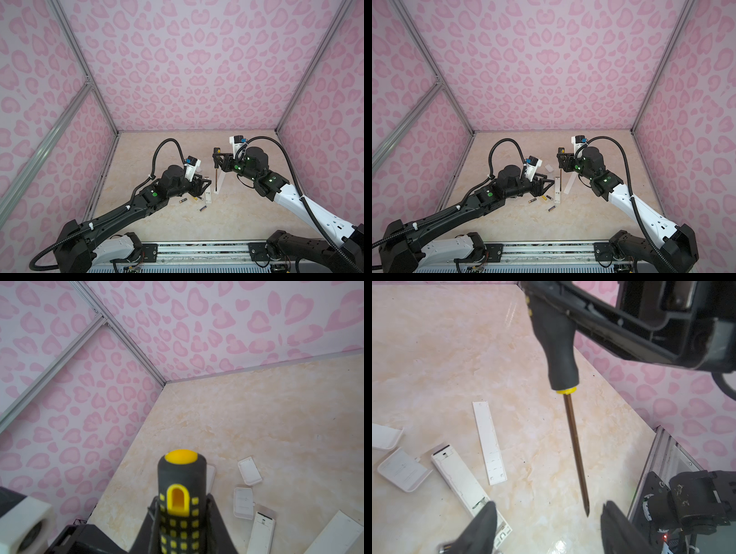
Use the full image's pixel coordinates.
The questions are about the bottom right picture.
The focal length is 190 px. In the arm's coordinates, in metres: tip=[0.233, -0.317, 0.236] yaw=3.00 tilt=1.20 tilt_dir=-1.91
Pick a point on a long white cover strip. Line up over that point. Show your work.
Long white cover strip: pixel (489, 443)
Going straight down, the gripper lands at: (471, 550)
Offset right in the image ~ -0.006 m (measured parallel to the ground, though from here the point appears right of the landing spot)
Offset up in the image ~ 0.145 m
Image right, in the arm's axes = (cos(yaw), sin(yaw)) = (cos(3.00), sin(3.00)) = (-0.990, 0.141)
Image up, in the arm's axes = (-sin(yaw), cos(yaw)) = (-0.141, -0.990)
Move = offset right * image right + offset up * image up = -0.006 * (-0.990, 0.141) + 0.145 * (-0.141, -0.990) = (-0.015, -0.144) m
Goal = tip + move = (0.233, -0.317) + (-0.015, -0.144) = (0.218, -0.461) m
Length of the move = sqrt((-0.015)**2 + (-0.144)**2) = 0.145 m
Lined up before the move (within 0.02 m)? 0.145 >= 0.02, so no
